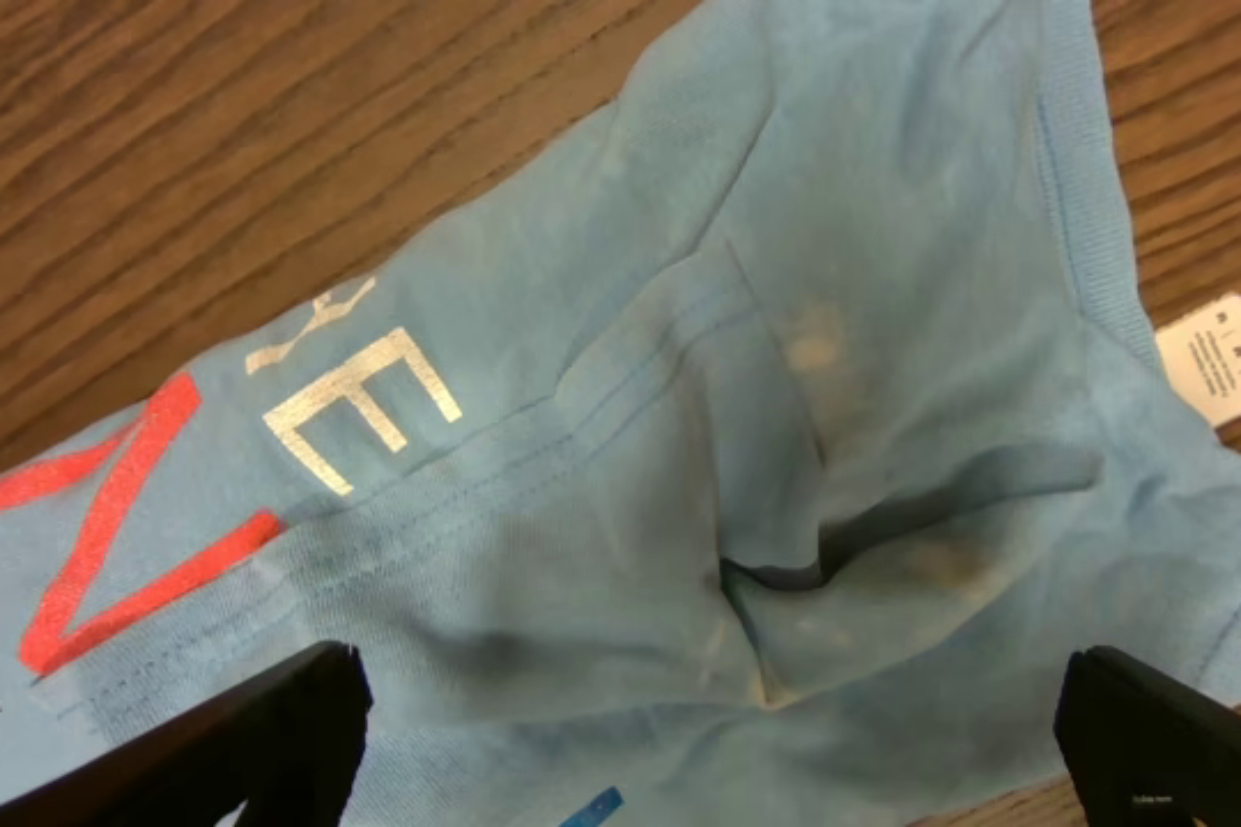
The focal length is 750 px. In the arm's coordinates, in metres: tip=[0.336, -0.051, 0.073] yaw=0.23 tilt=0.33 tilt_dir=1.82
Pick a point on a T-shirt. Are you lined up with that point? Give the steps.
T-shirt: at (727, 458)
Spot straight below the gripper: (715, 547)
Error right in the picture ≈ 0.002 m
Error up in the picture ≈ 0.019 m
Picture right, in the arm's axes = (cos(yaw), sin(yaw)) = (cos(0.23), sin(0.23)) = (0.974, 0.228)
Picture up, in the arm's axes = (-sin(yaw), cos(yaw)) = (-0.228, 0.974)
Move = error right × picture right + error up × picture up = 0.002 × (0.974, 0.228) + 0.019 × (-0.228, 0.974) = (-0.002, 0.019) m
New position = tip + move = (0.336, -0.051) + (-0.002, 0.019) = (0.334, -0.032) m
Distance to move = √((-0.002)² + 0.019²) = 0.019 m
Lined up (within 0.02 m)? 0.019 < 0.02, so yes
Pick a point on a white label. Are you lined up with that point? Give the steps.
White label: at (1212, 343)
Spot straight below the gripper: (715, 547)
Error right in the picture ≈ 0.113 m
Error up in the picture ≈ 0.043 m
Picture right, in the arm's axes = (cos(yaw), sin(yaw)) = (cos(0.23), sin(0.23)) = (0.974, 0.228)
Picture up, in the arm's axes = (-sin(yaw), cos(yaw)) = (-0.228, 0.974)
Move = error right × picture right + error up × picture up = 0.113 × (0.974, 0.228) + 0.043 × (-0.228, 0.974) = (0.100, 0.068) m
New position = tip + move = (0.336, -0.051) + (0.100, 0.068) = (0.436, 0.017) m
Distance to move = √(0.100² + 0.068²) = 0.121 m
Lined up (within 0.02 m)? 0.121 ≥ 0.02, so no
